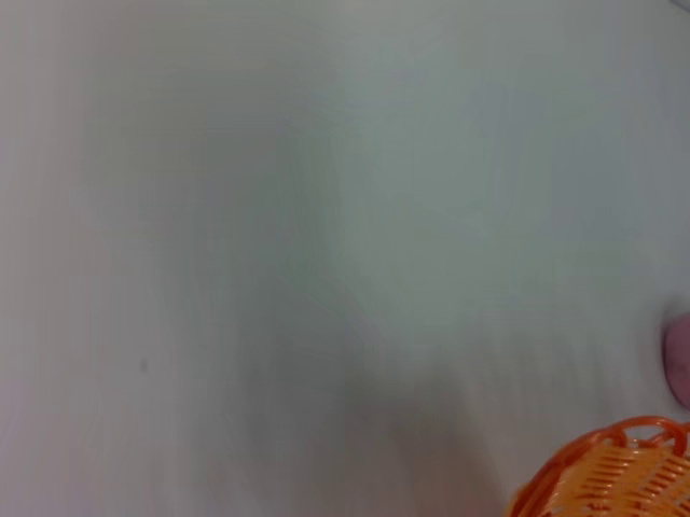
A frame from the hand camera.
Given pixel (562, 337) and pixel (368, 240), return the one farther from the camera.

pixel (562, 337)

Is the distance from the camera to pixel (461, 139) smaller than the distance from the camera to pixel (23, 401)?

no

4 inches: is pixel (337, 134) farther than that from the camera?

yes

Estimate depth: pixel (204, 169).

8.7 inches

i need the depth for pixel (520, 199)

13.3 inches

